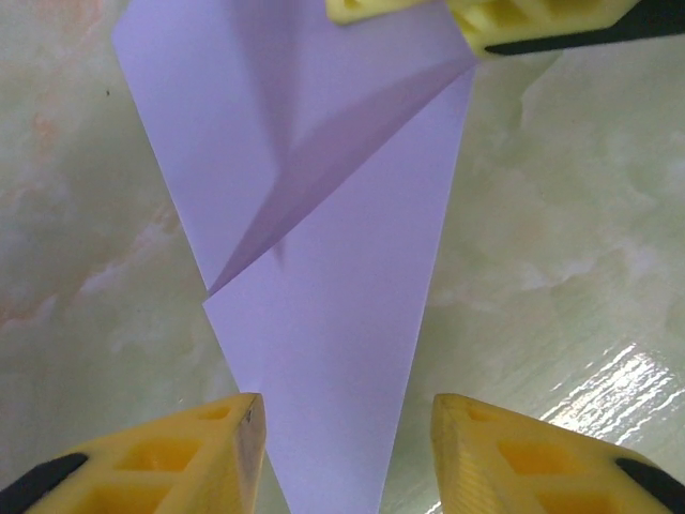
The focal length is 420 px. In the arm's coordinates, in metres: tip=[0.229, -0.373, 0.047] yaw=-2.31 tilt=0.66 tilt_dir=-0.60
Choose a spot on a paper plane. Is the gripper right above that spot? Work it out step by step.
Paper plane: at (320, 267)
Where the gripper would land: (358, 371)
Error right in the picture ≈ -0.012 m
Error up in the picture ≈ 0.031 m
Picture right, in the arm's axes = (cos(yaw), sin(yaw)) = (cos(-2.31), sin(-2.31)) = (-0.674, -0.739)
Picture up, in the arm's axes = (-sin(yaw), cos(yaw)) = (0.739, -0.674)
Move = error right · picture right + error up · picture up = -0.012 · (-0.674, -0.739) + 0.031 · (0.739, -0.674) = (0.031, -0.012) m
Goal = tip + move = (0.229, -0.373) + (0.031, -0.012) = (0.260, -0.385) m
Distance to move = √(0.031² + (-0.012)²) = 0.033 m
Lined up (within 0.02 m)? 0.033 ≥ 0.02, so no
